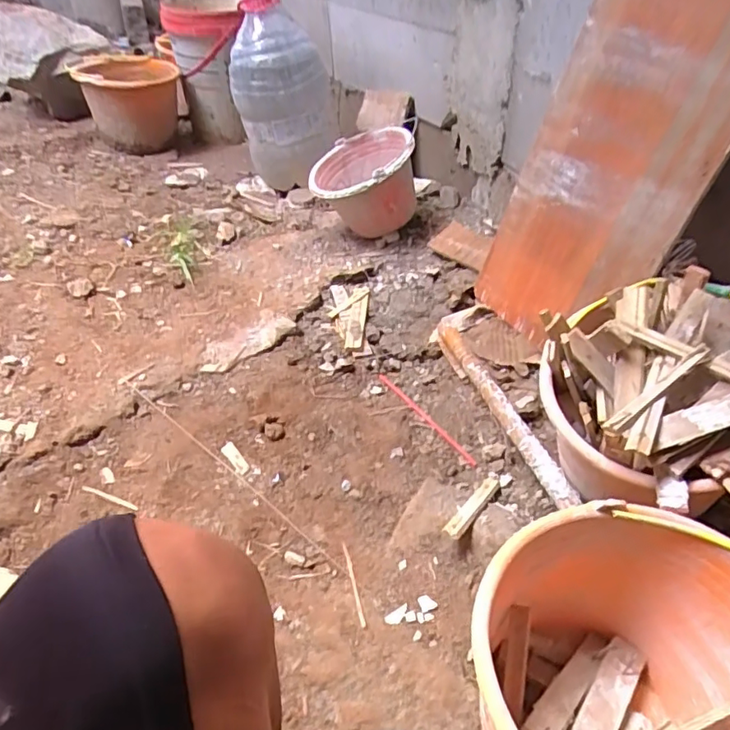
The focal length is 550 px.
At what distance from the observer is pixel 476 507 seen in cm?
78.3

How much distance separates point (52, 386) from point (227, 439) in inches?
14.55

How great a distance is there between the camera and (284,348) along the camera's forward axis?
1067 millimetres

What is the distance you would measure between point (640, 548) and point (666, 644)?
0.477ft

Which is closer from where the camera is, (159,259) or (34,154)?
(159,259)

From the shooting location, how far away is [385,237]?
1.35m

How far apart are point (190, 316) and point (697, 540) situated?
0.95 meters

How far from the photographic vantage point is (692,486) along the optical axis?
58.5cm

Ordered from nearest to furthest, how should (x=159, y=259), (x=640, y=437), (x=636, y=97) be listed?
(x=640, y=437), (x=636, y=97), (x=159, y=259)

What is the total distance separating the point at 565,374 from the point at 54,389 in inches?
34.98

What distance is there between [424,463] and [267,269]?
66.2 centimetres

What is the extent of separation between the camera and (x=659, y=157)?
778 mm

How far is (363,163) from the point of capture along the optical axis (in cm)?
140.2

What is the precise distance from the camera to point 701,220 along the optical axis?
0.80 metres

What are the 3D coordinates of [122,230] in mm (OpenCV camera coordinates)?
(-646, -357, 1457)

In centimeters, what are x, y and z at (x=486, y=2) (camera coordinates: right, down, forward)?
(24.6, -73.5, 111.3)

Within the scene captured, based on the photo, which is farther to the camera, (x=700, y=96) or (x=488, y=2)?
(x=488, y=2)

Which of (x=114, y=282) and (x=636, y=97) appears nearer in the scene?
(x=636, y=97)

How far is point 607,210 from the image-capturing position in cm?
86.5

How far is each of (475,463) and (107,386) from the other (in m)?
0.67

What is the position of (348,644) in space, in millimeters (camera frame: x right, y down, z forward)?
(-21, 346, 679)

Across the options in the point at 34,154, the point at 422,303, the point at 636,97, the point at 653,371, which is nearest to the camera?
the point at 653,371

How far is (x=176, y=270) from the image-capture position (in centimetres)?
127.9
